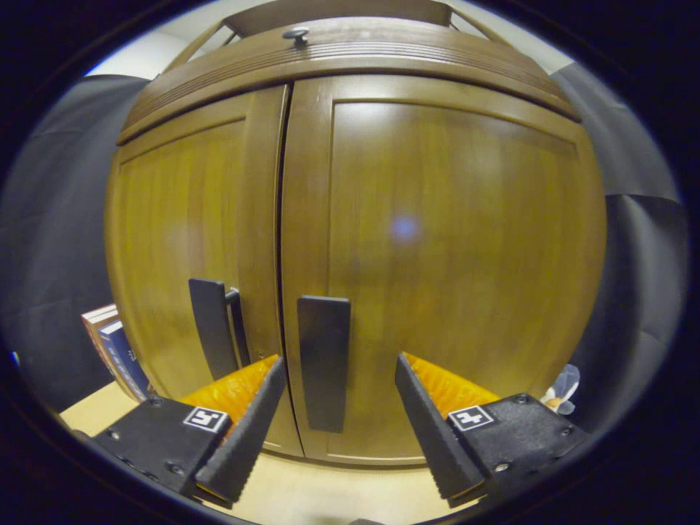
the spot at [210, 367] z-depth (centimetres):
14.5
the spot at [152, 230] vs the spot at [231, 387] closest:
spot at [231, 387]
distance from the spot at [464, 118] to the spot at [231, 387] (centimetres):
24.5
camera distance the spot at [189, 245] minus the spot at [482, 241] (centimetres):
2.9
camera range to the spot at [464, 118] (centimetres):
12.3
